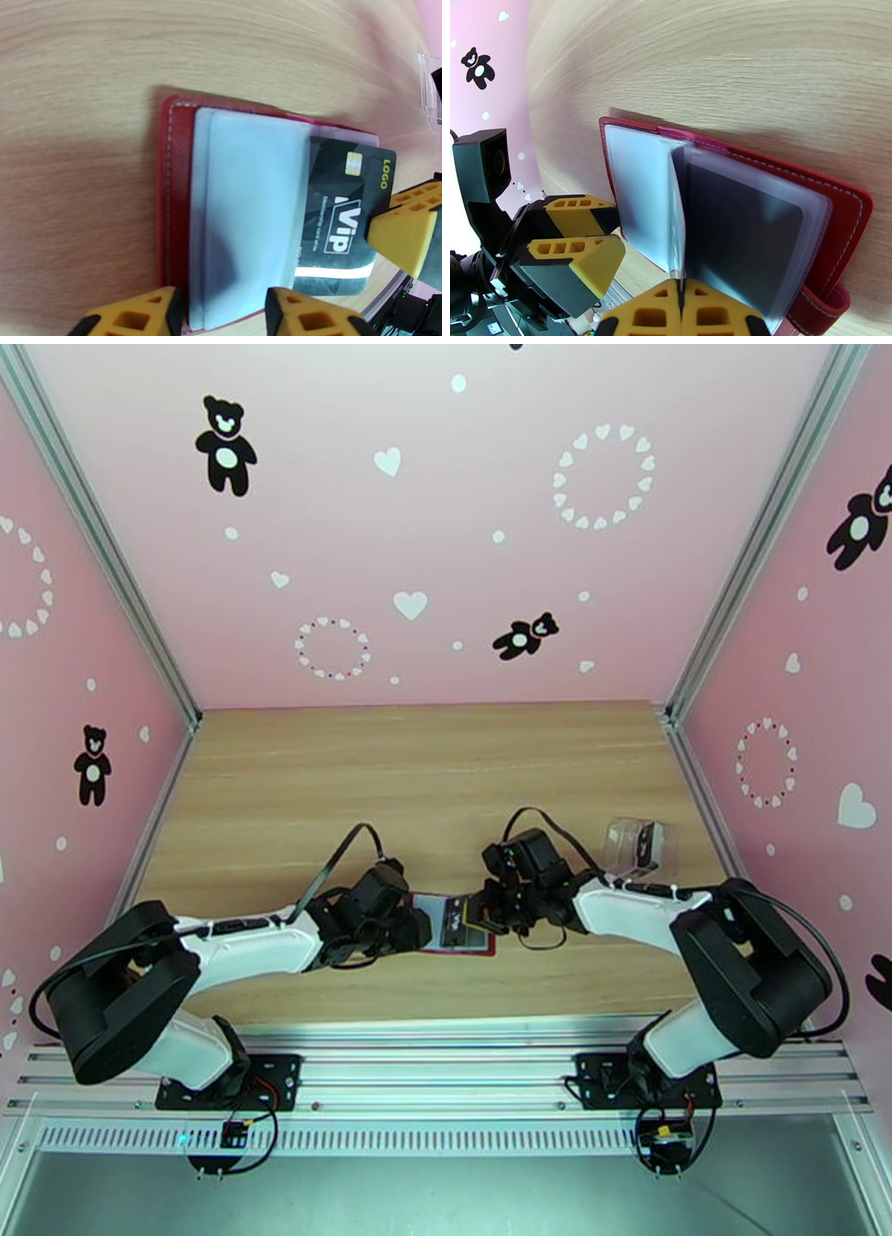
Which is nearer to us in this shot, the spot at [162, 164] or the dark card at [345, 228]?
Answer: the spot at [162, 164]
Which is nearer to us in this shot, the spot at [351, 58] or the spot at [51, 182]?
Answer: the spot at [51, 182]
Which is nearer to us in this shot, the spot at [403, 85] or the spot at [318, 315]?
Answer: the spot at [318, 315]
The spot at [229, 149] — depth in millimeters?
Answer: approximately 88 mm
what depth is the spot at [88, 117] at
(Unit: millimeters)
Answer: approximately 72 mm
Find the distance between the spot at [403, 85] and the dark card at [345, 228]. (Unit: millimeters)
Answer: approximately 213 mm
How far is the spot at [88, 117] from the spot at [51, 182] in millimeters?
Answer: approximately 26 mm
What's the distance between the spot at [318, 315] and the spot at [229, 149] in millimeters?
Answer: approximately 68 mm
